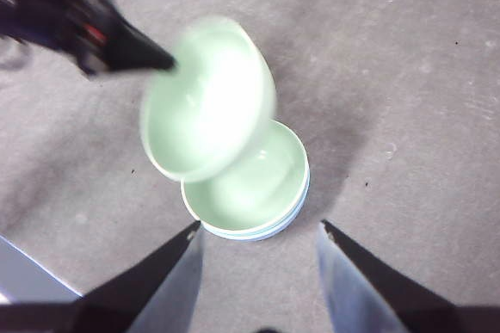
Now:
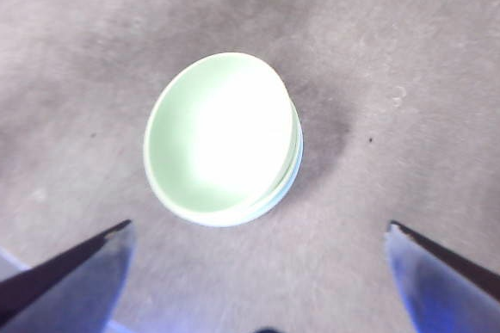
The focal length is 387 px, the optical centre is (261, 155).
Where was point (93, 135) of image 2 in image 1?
[133, 170]
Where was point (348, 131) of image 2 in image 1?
[347, 176]
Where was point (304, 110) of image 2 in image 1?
[311, 158]
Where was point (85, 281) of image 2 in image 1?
on the gripper
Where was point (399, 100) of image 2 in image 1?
[391, 153]
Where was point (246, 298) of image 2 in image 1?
[254, 313]
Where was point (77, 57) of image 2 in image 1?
[125, 108]
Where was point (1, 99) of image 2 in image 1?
[57, 138]
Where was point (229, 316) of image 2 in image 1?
[238, 328]
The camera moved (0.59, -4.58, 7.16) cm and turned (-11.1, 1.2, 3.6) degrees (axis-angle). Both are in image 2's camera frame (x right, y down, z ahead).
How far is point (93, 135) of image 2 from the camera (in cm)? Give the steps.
In image 1: (133, 170)
Lens distortion: small
Corrected for the turn = (133, 170) rotated by (11.1, -1.2, -3.6) degrees = (122, 103)
Shift in y = 103 − 135 = -32 px
Pixels from centre = 103 − 155 = -52 px
Depth = (focal length × move down − pixels from centre × move ahead) / shift = (387 × (-4.58) − (-52) × 7.16) / (-32) = (-1772.46 − (-372.32)) / (-32) = -1400.14 / (-32) = 43.8 cm
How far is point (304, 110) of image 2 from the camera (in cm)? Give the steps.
In image 1: (311, 158)
Lens distortion: small
Corrected for the turn = (311, 158) rotated by (11.1, -1.2, -3.6) degrees = (301, 79)
Shift in y = 79 − 110 = -31 px
Pixels from centre = 79 − 155 = -76 px
Depth = (focal length × move down − pixels from centre × move ahead) / shift = (387 × (-4.58) − (-76) × 7.16) / (-31) = (-1772.46 − (-544.16)) / (-31) = -1228.3 / (-31) = 39.6 cm
